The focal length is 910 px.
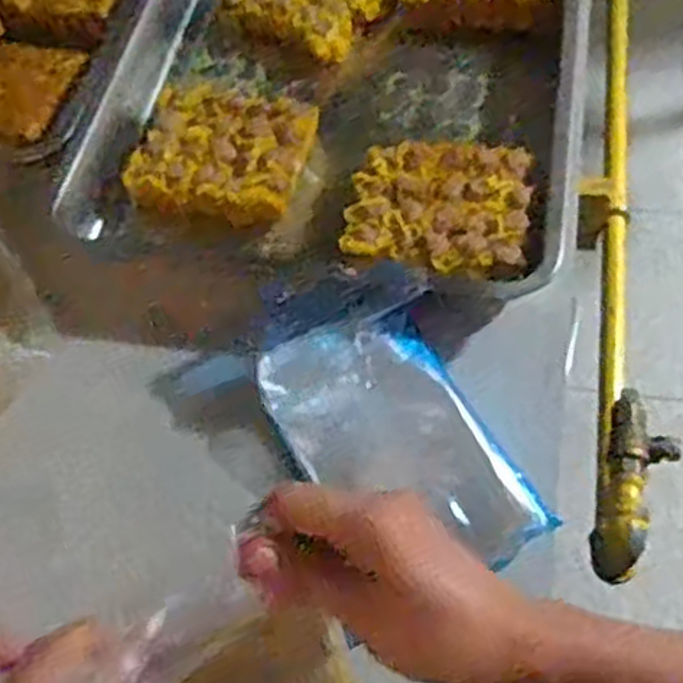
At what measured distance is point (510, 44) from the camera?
31.07 inches

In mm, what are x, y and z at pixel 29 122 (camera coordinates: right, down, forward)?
(-268, -189, 769)

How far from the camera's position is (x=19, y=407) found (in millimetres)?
665

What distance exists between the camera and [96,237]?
71.8 centimetres

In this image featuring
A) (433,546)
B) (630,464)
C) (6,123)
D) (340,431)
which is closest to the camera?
(433,546)

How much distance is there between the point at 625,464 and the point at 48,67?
1.952 feet

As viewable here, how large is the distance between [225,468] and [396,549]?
26.6 cm

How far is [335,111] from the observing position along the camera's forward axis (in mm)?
799

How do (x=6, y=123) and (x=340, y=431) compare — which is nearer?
(x=340, y=431)

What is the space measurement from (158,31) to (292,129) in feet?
0.65

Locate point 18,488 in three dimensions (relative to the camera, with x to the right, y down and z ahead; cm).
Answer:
(-23.2, 10.5, 65.3)

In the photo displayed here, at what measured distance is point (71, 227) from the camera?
0.71m

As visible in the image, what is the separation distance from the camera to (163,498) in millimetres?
636

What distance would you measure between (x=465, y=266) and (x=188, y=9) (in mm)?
407

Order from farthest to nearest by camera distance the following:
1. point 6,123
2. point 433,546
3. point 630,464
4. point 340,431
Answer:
point 6,123
point 630,464
point 340,431
point 433,546

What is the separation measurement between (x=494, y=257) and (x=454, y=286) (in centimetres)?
4.1

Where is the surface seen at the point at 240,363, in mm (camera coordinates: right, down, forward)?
(-72, 15, 643)

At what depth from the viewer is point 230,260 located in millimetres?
692

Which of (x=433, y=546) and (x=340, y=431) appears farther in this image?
(x=340, y=431)

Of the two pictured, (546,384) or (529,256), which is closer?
(529,256)

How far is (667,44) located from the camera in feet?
7.22

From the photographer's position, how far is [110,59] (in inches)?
31.81

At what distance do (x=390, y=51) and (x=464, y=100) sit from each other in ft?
0.29
